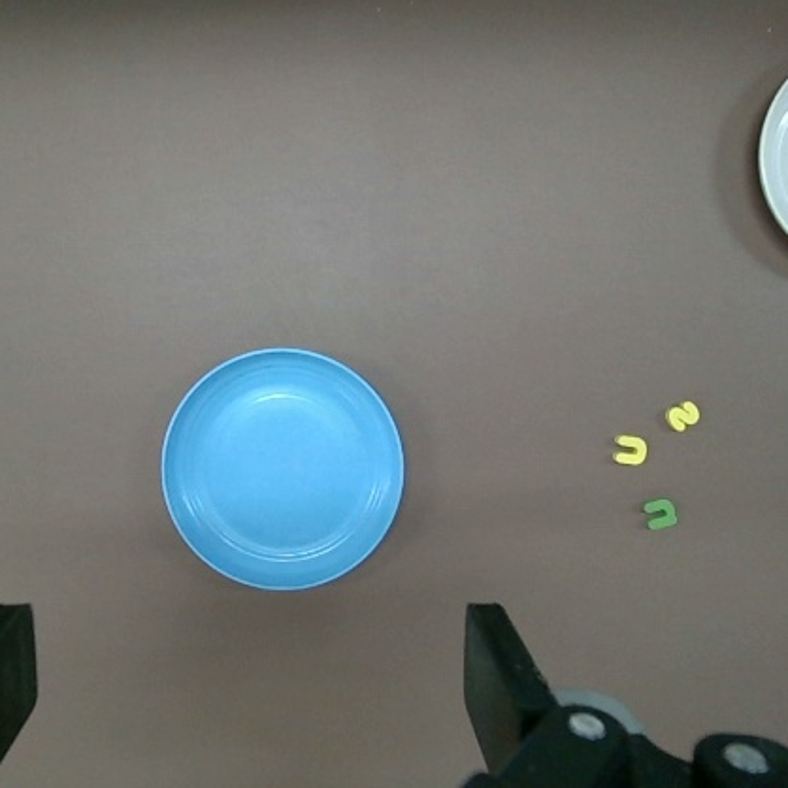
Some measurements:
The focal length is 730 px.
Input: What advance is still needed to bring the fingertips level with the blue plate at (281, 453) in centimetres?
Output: 44.3
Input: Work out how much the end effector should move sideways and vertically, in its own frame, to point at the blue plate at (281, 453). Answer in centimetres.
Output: left: 0.4, then down: 6.8
